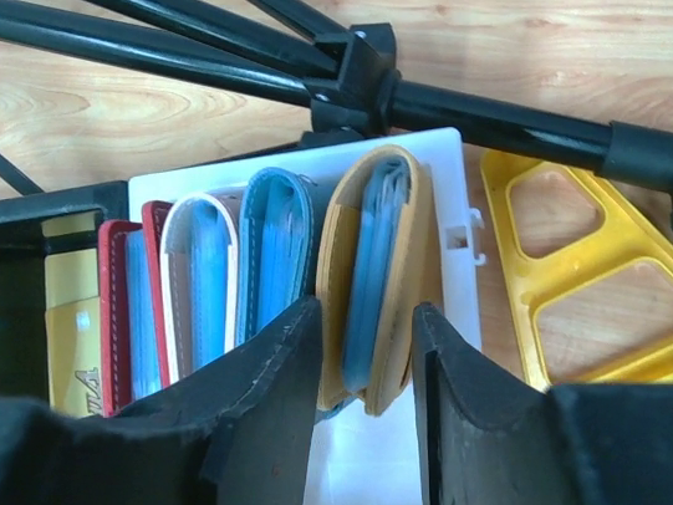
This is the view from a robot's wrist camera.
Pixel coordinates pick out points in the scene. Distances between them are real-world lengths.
Distance from point (171, 306) to point (24, 144)?

215 mm

how far between point (74, 286) and point (671, 64)

304 mm

Of point (370, 87) and point (25, 315), which has the smaller depth?

Point (370, 87)

